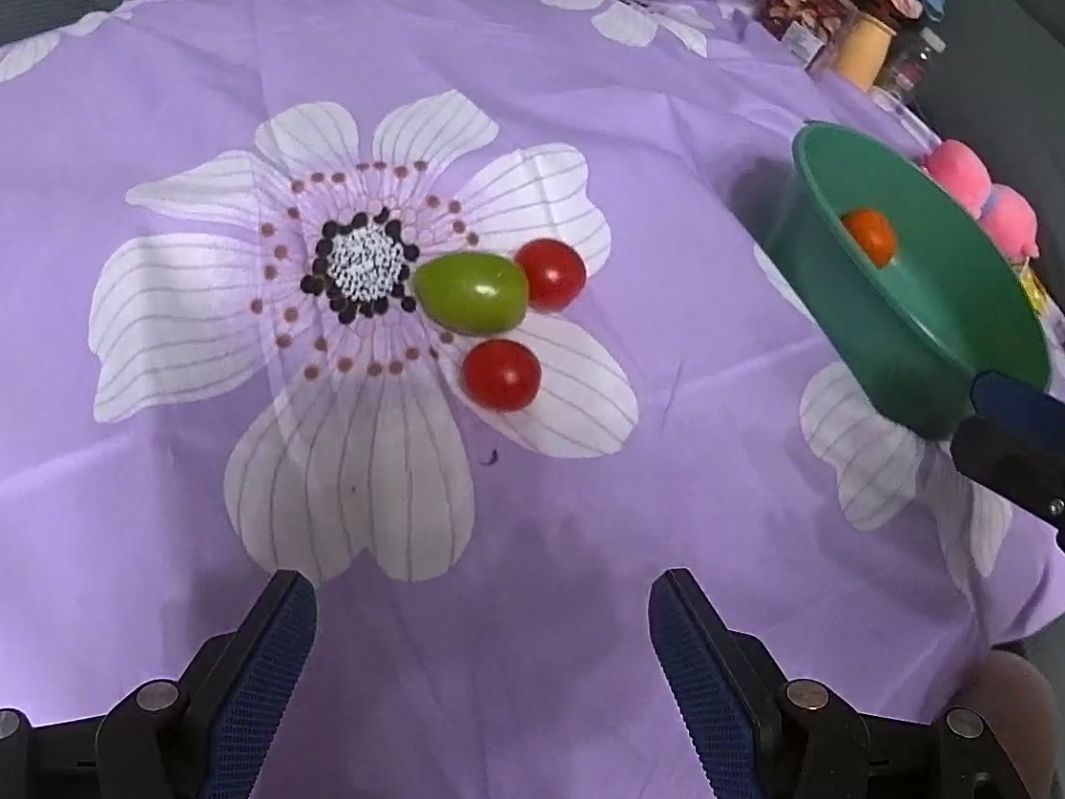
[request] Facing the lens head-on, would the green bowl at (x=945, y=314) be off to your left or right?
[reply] left
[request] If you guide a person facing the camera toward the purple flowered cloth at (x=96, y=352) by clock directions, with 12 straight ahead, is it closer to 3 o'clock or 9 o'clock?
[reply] 3 o'clock
